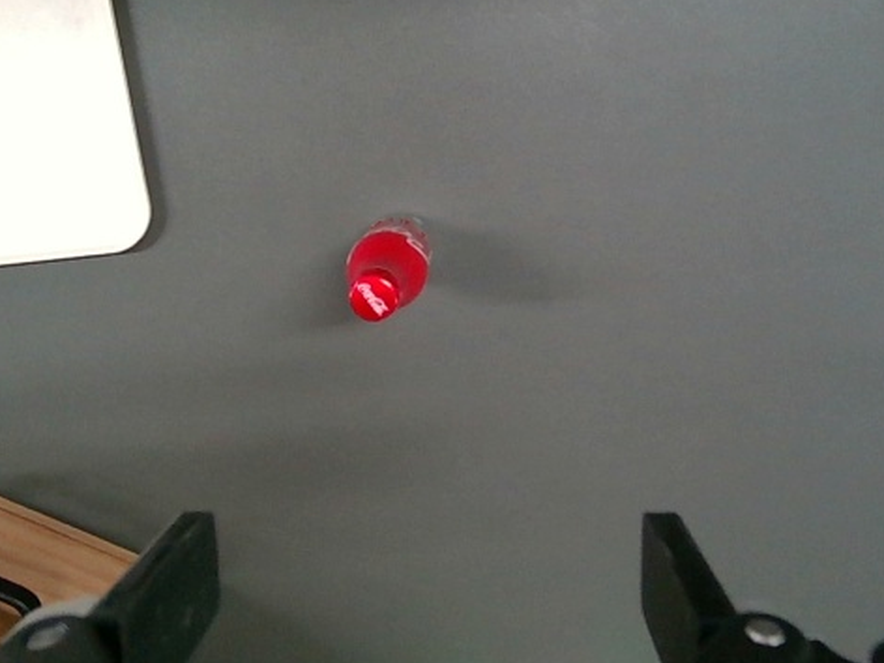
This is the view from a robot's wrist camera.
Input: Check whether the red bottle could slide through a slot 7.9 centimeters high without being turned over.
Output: No.
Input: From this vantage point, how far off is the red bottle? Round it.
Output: 44 centimeters from the camera.
